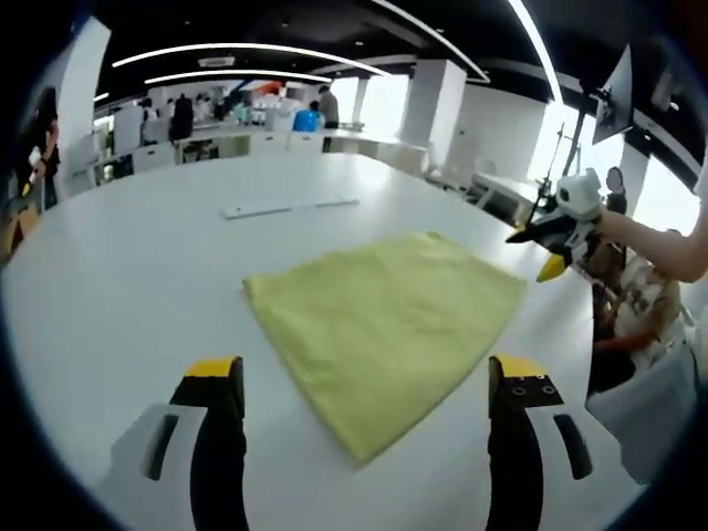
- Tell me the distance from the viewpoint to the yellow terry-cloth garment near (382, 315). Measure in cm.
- 24.1 centimetres from the camera.
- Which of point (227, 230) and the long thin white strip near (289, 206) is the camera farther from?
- The long thin white strip near (289, 206) is further.
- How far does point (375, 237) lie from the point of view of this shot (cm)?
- About 39.6 centimetres from the camera.
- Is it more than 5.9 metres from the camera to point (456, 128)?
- No
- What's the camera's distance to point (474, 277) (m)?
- I'd say 0.342 metres.
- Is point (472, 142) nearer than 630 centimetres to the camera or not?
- Yes
